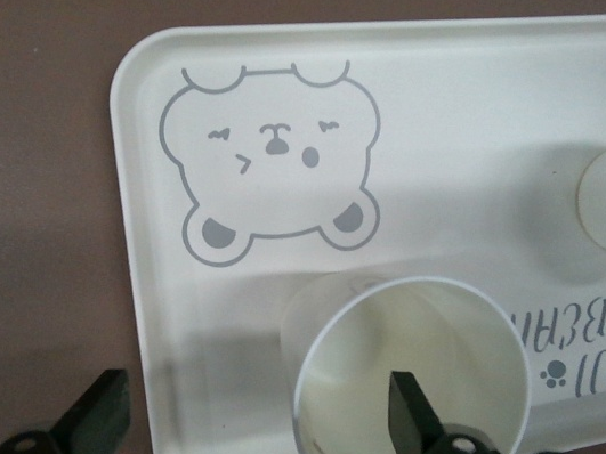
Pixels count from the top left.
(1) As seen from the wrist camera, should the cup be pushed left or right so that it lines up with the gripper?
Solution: Left.
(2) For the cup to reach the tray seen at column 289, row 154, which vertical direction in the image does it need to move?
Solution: Up.
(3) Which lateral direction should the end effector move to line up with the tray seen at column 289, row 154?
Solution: Right.
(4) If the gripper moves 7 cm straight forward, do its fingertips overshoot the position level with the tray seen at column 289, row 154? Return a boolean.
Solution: True
